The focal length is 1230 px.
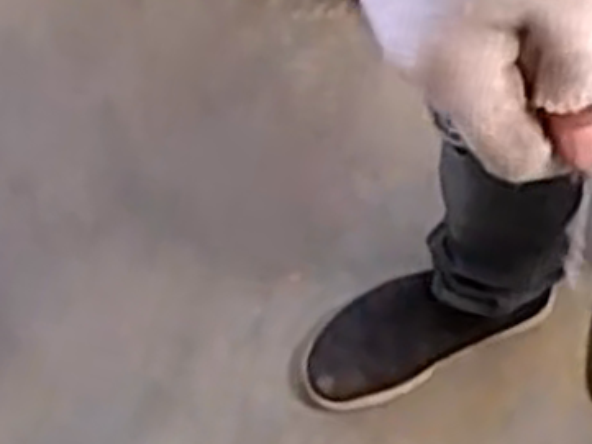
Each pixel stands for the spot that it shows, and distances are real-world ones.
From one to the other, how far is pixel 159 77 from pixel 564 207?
49.4 cm

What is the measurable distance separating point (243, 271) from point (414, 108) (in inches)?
9.47

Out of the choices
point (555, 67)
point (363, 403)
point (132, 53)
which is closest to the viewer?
point (555, 67)

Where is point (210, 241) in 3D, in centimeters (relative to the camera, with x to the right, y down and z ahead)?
(-8.4, 1.9, 121.9)

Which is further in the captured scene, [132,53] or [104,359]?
[132,53]

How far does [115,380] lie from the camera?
1.160 metres

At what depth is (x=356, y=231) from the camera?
47.38 inches

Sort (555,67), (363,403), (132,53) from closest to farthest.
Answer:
(555,67), (363,403), (132,53)

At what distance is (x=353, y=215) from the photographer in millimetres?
1214

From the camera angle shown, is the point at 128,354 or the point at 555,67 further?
the point at 128,354

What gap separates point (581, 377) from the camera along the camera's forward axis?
1130mm

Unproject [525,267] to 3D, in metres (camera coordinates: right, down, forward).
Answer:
(0.185, 0.037, 0.983)

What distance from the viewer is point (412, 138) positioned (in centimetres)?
123.4

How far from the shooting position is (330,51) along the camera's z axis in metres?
1.288

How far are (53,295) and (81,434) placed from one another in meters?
0.140

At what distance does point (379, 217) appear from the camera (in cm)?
120.9

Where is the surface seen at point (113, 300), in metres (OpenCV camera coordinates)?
(-0.174, 0.075, 1.196)

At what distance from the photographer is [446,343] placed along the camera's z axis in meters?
1.105

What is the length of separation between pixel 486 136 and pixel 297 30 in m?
0.913

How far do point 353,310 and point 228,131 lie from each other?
0.252 m

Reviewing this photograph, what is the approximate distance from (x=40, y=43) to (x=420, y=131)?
1.360 ft

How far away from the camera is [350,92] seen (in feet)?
4.131
